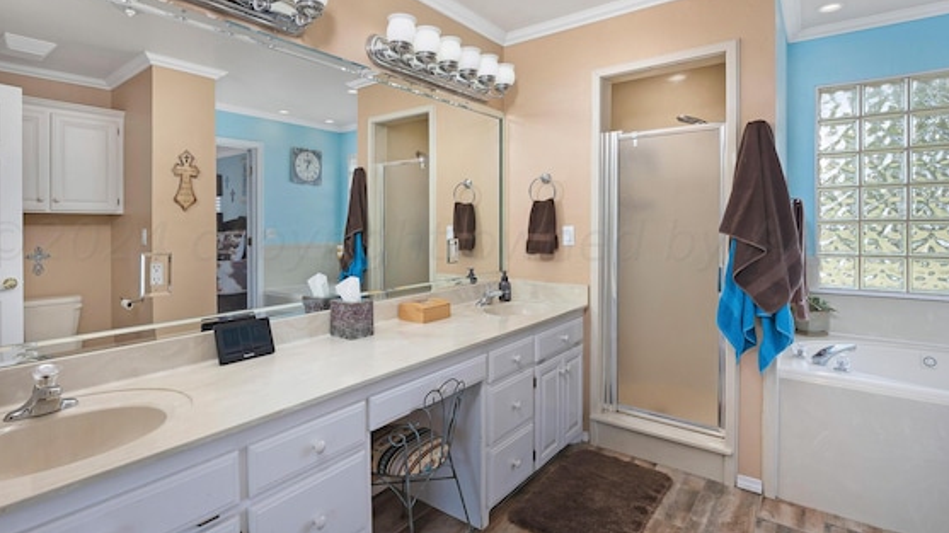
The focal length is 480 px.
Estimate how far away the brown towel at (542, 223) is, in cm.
289.5
